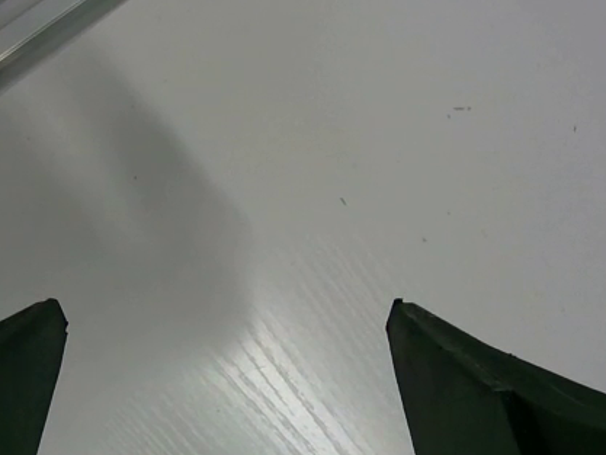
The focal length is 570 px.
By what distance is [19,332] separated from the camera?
4.56 inches

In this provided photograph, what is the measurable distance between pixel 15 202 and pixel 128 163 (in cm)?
4.6

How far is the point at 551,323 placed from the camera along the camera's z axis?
0.287m

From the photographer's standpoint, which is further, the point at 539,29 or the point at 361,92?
the point at 539,29

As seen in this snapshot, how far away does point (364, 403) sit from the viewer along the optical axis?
25.6 centimetres

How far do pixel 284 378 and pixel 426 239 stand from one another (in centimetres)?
9.0

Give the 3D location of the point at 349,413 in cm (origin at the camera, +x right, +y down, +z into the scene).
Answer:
(2.0, 8.3, 25.4)

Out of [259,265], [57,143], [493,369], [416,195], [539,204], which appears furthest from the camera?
[539,204]

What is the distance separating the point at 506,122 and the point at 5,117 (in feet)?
0.728

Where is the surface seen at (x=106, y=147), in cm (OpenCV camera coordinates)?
(-7.9, -3.2, 22.3)

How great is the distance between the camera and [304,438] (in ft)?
0.811

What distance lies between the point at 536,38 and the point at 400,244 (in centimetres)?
12.2

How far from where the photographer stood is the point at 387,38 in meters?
0.262

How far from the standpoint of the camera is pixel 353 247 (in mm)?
255

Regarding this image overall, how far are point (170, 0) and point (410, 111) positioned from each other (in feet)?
0.377

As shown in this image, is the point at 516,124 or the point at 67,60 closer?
the point at 67,60

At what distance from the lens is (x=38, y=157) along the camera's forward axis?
21.5 centimetres

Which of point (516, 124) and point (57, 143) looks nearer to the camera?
point (57, 143)

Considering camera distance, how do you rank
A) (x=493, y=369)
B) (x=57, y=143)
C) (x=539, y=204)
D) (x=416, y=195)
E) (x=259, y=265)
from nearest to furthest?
(x=493, y=369) < (x=57, y=143) < (x=259, y=265) < (x=416, y=195) < (x=539, y=204)

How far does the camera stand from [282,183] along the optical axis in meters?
0.246

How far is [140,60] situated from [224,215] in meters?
0.072

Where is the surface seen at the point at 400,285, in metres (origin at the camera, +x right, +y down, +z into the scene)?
(0.043, 0.026, 0.262)

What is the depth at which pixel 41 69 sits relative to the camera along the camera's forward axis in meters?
0.216
